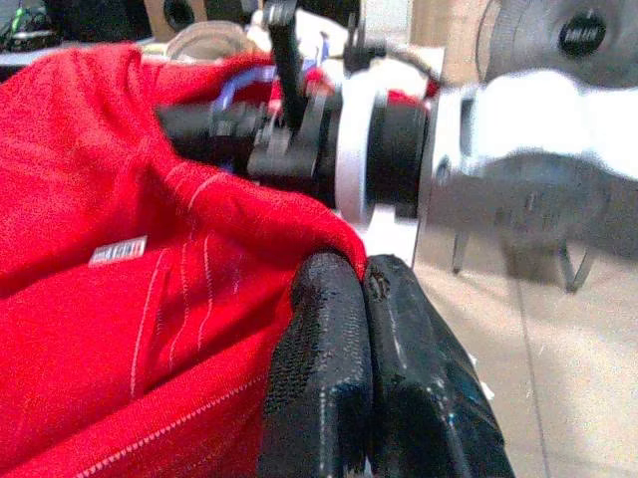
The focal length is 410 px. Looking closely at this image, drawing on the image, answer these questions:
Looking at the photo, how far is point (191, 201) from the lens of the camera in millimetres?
127

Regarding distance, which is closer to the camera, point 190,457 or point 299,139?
point 190,457

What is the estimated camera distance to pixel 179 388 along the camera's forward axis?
0.328ft

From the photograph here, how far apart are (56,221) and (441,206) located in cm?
14.7

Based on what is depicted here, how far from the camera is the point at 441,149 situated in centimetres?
15.1

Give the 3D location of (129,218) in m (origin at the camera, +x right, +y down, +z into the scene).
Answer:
(-0.071, -0.007, 0.148)

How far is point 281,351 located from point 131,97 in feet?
0.562

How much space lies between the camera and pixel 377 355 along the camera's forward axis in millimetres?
64

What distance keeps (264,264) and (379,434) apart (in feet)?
0.205

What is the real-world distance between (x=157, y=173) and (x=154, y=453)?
0.295ft

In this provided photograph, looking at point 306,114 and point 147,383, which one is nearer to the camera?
point 147,383

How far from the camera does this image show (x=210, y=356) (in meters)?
0.116

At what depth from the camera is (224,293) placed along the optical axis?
12.2 cm

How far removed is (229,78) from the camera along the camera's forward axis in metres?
0.210

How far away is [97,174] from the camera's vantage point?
6.24 inches

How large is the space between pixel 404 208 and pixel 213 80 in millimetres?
119

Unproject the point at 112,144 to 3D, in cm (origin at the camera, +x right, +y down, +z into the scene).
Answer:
(-8.5, -3.8, 16.3)

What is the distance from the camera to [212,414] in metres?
0.097

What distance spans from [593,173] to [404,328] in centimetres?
10.9

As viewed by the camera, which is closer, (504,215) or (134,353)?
(134,353)

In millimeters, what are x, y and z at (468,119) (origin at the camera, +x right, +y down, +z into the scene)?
(56, -46, 157)
